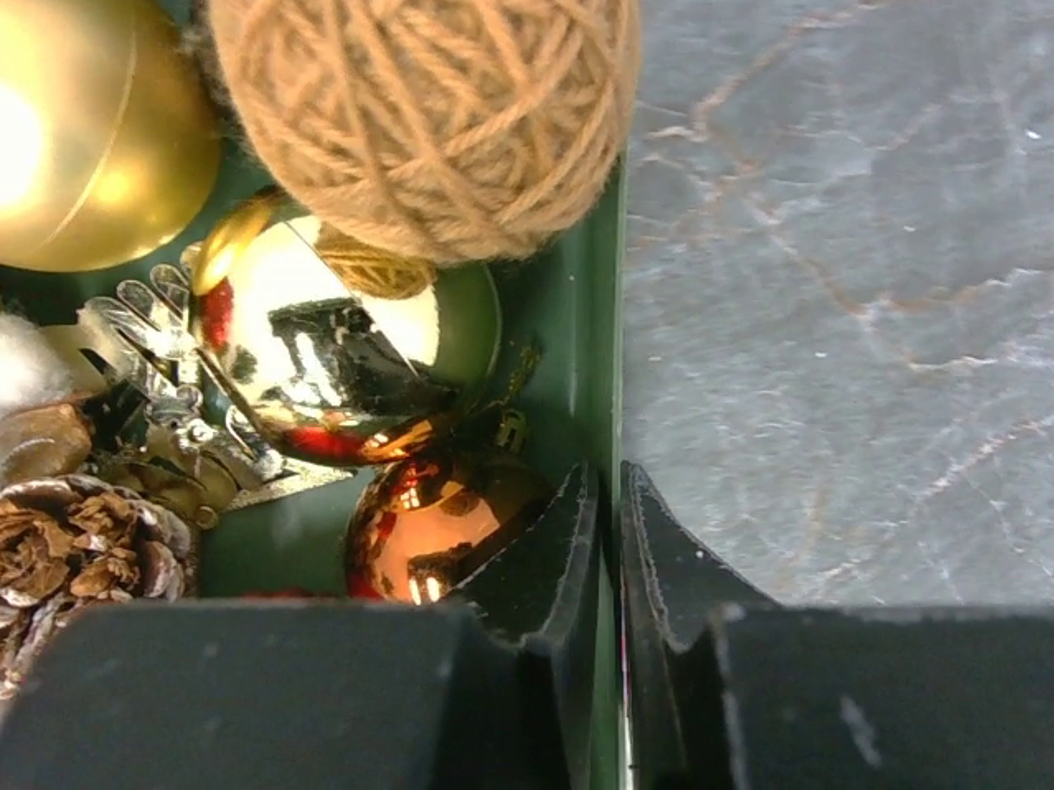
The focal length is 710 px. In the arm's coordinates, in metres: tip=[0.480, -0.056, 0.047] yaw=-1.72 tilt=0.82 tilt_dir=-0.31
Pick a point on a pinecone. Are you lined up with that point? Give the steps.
Pinecone: pixel (53, 566)
Where the gripper would land if it went straight down: (611, 478)
Gap right in the image ~ -0.103 m
Gap up in the image ~ -0.012 m
Image right, in the arm's axes = (cos(yaw), sin(yaw)) = (cos(-1.72), sin(-1.72)) = (-0.149, -0.989)
Image up, in the arm's axes = (-sin(yaw), cos(yaw)) = (0.989, -0.149)
Move = gap right * image right + gap up * image up = -0.103 * (-0.149, -0.989) + (-0.012) * (0.989, -0.149) = (0.003, 0.104) m
Target = tip + move = (0.480, -0.056) + (0.003, 0.104) = (0.483, 0.048) m
Length of the move = sqrt(0.003**2 + 0.104**2) = 0.104 m
Lined up (within 0.02 m)? 0.104 >= 0.02, so no
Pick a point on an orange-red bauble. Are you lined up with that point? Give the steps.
Orange-red bauble: pixel (423, 535)
Where the gripper would land if it went straight down: (611, 478)
Gap right in the image ~ -0.038 m
Gap up in the image ~ -0.010 m
Image right, in the arm's axes = (cos(yaw), sin(yaw)) = (cos(-1.72), sin(-1.72)) = (-0.149, -0.989)
Image up, in the arm's axes = (-sin(yaw), cos(yaw)) = (0.989, -0.149)
Move = gap right * image right + gap up * image up = -0.038 * (-0.149, -0.989) + (-0.010) * (0.989, -0.149) = (-0.004, 0.039) m
Target = tip + move = (0.480, -0.056) + (-0.004, 0.039) = (0.476, -0.017) m
Length of the move = sqrt((-0.004)**2 + 0.039**2) = 0.039 m
Lined up (within 0.02 m)? 0.039 >= 0.02, so no
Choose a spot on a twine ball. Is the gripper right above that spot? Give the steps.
Twine ball: pixel (432, 114)
Where the gripper would land if it went straight down: (611, 478)
Gap right in the image ~ -0.030 m
Gap up in the image ~ 0.059 m
Image right, in the arm's axes = (cos(yaw), sin(yaw)) = (cos(-1.72), sin(-1.72)) = (-0.149, -0.989)
Image up, in the arm's axes = (-sin(yaw), cos(yaw)) = (0.989, -0.149)
Move = gap right * image right + gap up * image up = -0.030 * (-0.149, -0.989) + 0.059 * (0.989, -0.149) = (0.063, 0.021) m
Target = tip + move = (0.480, -0.056) + (0.063, 0.021) = (0.543, -0.035) m
Length of the move = sqrt(0.063**2 + 0.021**2) = 0.066 m
Lined up (within 0.02 m)? 0.066 >= 0.02, so no
